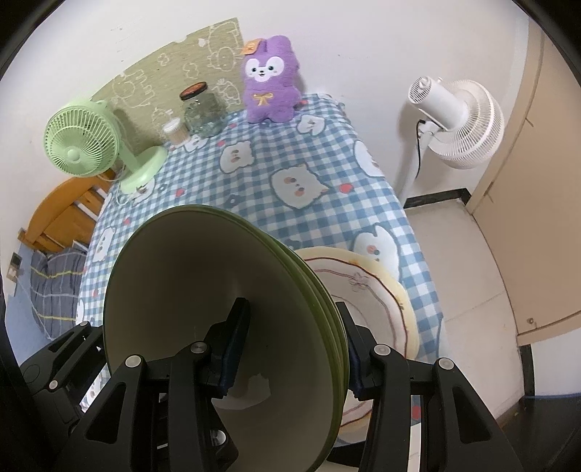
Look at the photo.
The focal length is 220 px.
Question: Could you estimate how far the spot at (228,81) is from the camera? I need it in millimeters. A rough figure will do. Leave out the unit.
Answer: 443

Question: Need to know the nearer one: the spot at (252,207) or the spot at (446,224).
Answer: spot at (252,207)

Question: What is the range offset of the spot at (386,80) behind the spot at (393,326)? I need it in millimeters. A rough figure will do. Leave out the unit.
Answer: 281

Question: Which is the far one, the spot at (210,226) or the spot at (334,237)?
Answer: spot at (334,237)

